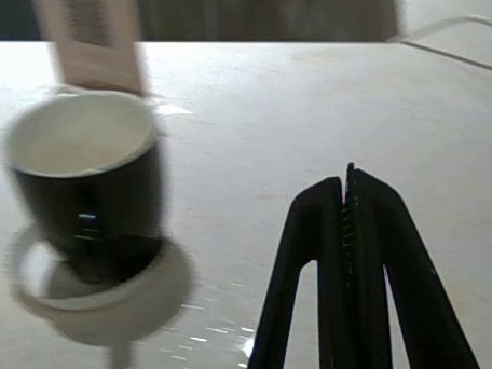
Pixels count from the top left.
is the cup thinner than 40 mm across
no

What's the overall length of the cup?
121 mm

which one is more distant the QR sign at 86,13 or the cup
the QR sign

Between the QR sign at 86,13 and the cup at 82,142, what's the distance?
182 mm

